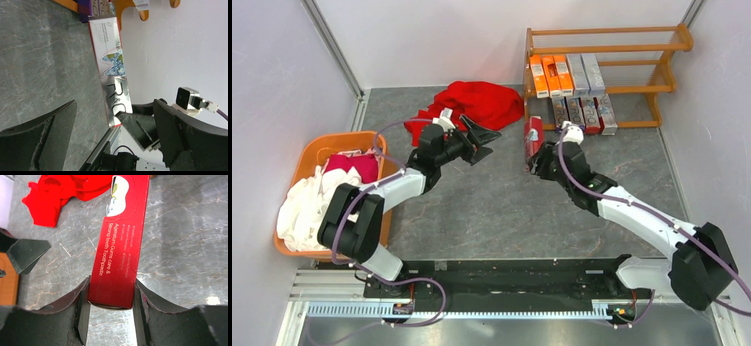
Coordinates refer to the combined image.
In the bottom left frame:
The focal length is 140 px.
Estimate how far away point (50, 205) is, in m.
0.42
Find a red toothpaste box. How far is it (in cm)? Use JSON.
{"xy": [121, 242], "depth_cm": 12.9}
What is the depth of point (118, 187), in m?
0.14
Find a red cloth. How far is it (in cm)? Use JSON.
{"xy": [67, 191], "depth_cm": 37.9}
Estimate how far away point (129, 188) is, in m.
0.14
